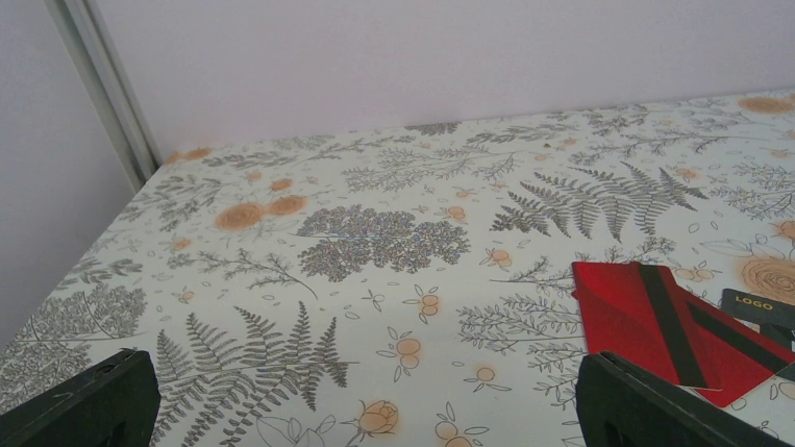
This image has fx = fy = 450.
Operator: tool tip to the black card located at (758, 306), distance please
Robot: About 25.3 cm.
